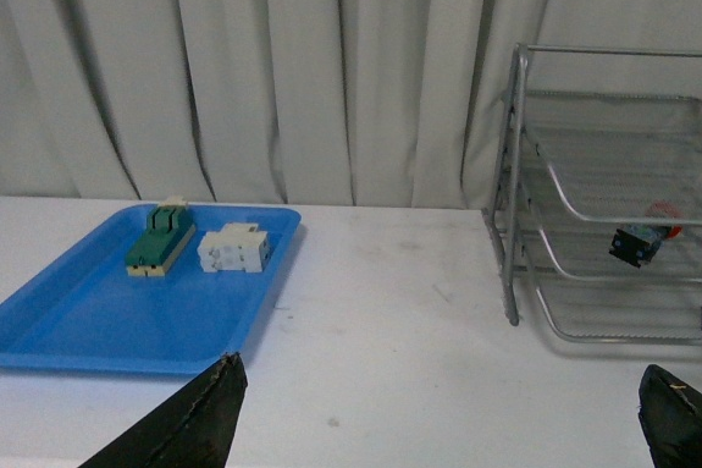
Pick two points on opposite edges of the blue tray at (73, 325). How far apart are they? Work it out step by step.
True size ≈ 27.0 cm
Edge pixels: (24, 285), (269, 293)
Size in pixels = √((269 - 24)² + (293 - 285)²) = 245 px
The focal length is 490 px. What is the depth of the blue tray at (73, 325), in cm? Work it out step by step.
Distance = focal length · true size / size in pixels = 490 · 27.0 / 245 = 54.0 cm
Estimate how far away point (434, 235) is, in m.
0.695
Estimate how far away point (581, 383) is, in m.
0.455
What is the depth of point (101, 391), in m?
0.438
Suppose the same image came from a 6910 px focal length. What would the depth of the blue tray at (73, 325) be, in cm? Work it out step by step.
Distance = focal length · true size / size in pixels = 6910 · 27.0 / 245 = 761.5 cm
